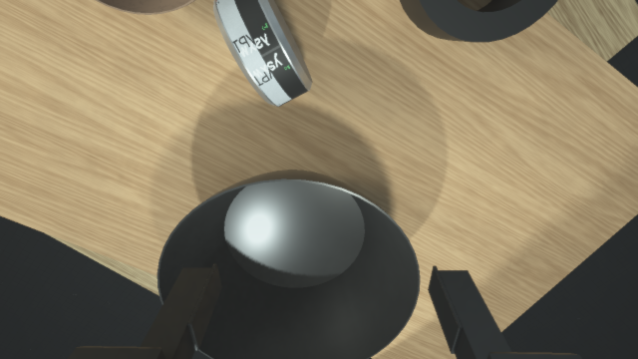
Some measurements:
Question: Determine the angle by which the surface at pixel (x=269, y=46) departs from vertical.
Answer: 87 degrees.

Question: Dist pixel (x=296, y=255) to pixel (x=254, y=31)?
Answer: 24.9 centimetres.

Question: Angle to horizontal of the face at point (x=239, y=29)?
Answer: 20 degrees.

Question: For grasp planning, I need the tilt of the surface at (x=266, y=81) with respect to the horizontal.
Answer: 27 degrees.

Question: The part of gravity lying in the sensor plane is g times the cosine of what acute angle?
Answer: 65 degrees.

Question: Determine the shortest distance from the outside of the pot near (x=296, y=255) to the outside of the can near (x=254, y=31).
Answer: 5.1 centimetres.

